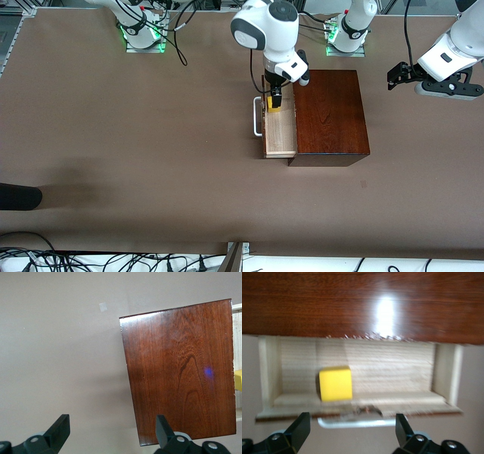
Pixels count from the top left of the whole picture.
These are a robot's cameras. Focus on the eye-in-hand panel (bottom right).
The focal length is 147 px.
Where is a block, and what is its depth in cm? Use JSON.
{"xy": [335, 384], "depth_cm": 23.6}
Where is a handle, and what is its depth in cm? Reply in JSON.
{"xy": [355, 423], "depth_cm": 25.7}
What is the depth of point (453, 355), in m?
0.259
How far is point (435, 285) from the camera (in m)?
0.194
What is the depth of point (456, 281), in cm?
19.7
